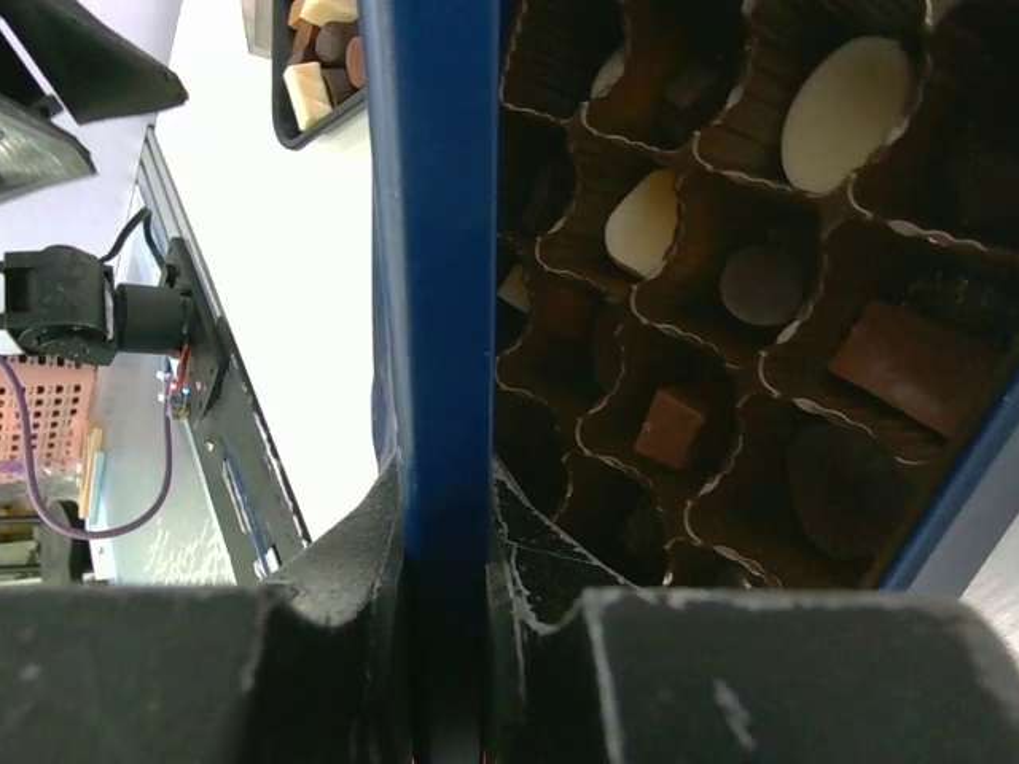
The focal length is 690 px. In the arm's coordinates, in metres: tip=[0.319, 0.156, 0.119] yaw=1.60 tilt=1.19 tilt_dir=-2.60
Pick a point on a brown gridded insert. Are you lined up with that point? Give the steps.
Brown gridded insert: pixel (943, 242)
Spot straight below the gripper: (660, 451)
Gap right in the image: about 0.073 m
Gap up in the image: about 0.046 m
Image right, in the arm's axes = (cos(yaw), sin(yaw)) = (cos(1.60), sin(1.60)) = (-0.029, 1.000)
Image up, in the arm's axes = (-sin(yaw), cos(yaw)) = (-1.000, -0.029)
Move = gap right * image right + gap up * image up = 0.073 * (-0.029, 1.000) + 0.046 * (-1.000, -0.029) = (-0.048, 0.072) m
Goal = tip + move = (0.319, 0.156) + (-0.048, 0.072) = (0.271, 0.228) m
Length of the move = sqrt((-0.048)^2 + 0.072^2) = 0.087 m
Lined up (within 0.02 m)? 0.087 >= 0.02, so no
